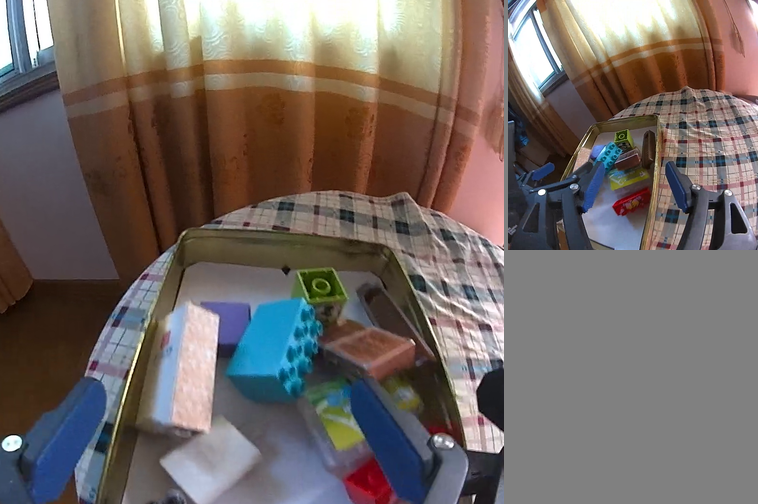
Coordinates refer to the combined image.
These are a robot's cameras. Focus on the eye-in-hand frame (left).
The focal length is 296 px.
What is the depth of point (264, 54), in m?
0.448
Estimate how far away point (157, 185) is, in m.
0.660
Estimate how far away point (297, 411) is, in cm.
18.2
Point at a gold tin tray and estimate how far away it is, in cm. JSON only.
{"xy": [159, 312], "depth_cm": 19.8}
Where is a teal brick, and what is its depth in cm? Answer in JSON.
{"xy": [274, 351], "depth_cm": 16.8}
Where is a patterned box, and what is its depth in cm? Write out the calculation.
Position in the image: (185, 366)
Endpoints: (154, 364), (214, 373)
Size in pixels = sqrt((214 - 154)^2 + (373 - 364)^2) = 61 px
Physical size: about 3.5 cm
Distance from the camera = focal length * physical size / size in pixels = 296 * 3.5 / 61 = 17.0 cm
